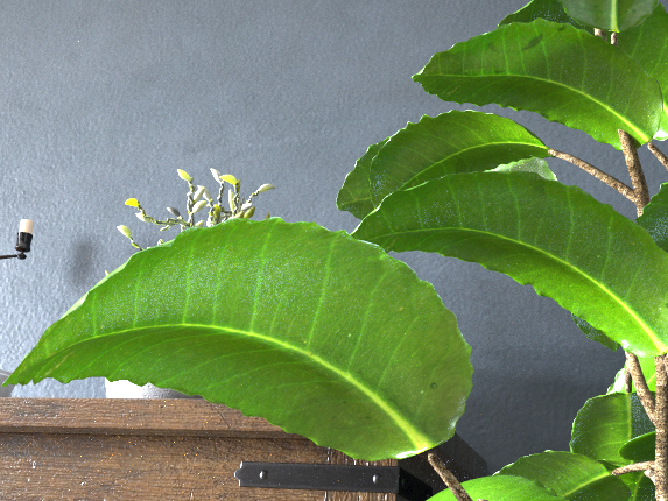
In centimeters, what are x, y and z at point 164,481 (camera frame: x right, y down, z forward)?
(-21, 29, 129)

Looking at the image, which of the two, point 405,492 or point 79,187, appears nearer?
point 405,492

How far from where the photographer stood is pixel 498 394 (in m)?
1.64

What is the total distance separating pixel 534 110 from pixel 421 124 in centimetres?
12

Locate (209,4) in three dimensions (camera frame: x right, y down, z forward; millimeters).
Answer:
(-250, -493, 2073)

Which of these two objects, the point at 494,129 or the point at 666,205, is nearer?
the point at 666,205

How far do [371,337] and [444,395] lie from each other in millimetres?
57

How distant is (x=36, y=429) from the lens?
4.40 feet

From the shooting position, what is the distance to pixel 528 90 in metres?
0.97

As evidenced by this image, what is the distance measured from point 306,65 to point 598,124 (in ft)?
3.43

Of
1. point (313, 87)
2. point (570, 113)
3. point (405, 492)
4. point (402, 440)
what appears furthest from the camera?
point (313, 87)

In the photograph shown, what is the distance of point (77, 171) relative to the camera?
6.66ft

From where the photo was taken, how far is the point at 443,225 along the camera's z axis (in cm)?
77

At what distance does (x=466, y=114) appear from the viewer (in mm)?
1038

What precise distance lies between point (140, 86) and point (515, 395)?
969 mm

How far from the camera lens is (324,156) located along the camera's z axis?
6.15 ft

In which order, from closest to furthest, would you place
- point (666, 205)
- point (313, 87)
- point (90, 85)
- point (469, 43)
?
point (666, 205) < point (469, 43) < point (313, 87) < point (90, 85)

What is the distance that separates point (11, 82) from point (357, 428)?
1.77 meters

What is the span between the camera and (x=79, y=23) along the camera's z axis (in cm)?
216

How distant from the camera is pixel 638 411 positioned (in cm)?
103

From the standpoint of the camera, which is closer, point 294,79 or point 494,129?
point 494,129

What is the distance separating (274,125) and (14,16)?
71 cm

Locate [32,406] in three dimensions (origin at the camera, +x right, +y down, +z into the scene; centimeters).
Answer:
(-40, 20, 133)
